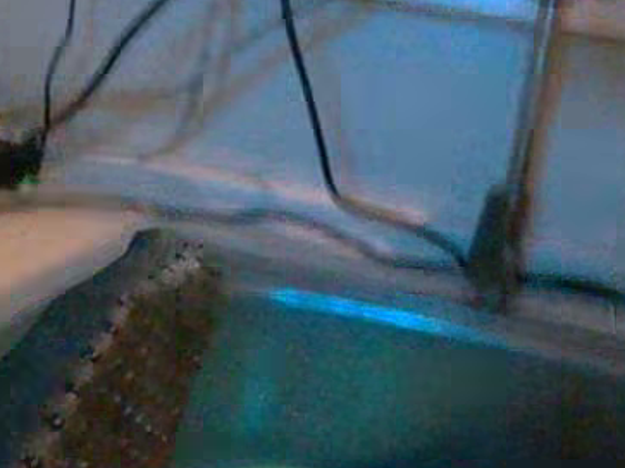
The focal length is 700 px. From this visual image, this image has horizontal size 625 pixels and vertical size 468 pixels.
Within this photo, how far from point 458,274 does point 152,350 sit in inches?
17.70

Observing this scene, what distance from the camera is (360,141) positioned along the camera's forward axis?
516 millimetres

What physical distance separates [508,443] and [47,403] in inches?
17.44

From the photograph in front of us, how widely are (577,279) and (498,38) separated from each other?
18.7 cm

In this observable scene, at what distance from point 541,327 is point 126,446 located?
423mm

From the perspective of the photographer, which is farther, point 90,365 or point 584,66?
point 584,66

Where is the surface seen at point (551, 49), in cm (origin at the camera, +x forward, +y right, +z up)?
(42.7, 15.4, 12.0)

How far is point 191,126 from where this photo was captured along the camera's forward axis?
56.5 cm

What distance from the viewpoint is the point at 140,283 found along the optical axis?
8.0 cm

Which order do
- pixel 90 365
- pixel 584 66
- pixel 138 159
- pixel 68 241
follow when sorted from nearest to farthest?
pixel 90 365, pixel 584 66, pixel 68 241, pixel 138 159

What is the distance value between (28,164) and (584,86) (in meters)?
0.443

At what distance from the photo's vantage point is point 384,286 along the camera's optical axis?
0.497m

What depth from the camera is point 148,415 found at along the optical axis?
79 millimetres

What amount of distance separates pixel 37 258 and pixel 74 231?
4.8 cm

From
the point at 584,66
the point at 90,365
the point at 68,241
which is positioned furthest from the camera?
the point at 68,241

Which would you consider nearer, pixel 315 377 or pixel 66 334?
pixel 66 334

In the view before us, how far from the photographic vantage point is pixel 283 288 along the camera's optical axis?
0.485 m

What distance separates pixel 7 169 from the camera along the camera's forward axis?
59.0 centimetres

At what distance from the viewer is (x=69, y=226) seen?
1.766 feet

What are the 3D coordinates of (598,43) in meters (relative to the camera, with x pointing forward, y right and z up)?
(0.434, 0.189, 0.126)

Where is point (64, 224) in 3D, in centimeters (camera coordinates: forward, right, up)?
(54.1, -18.3, 0.8)

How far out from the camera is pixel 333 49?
1.631ft

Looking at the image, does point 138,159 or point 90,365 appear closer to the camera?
point 90,365
